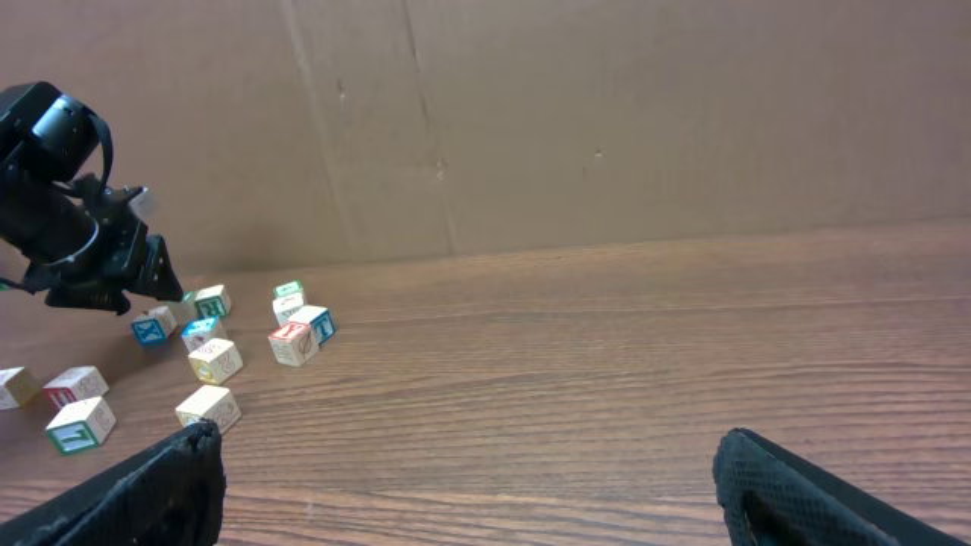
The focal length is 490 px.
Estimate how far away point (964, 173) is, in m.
0.518
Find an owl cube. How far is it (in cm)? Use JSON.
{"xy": [292, 340], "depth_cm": 46.1}
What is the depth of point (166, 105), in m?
0.644
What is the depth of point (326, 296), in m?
0.601
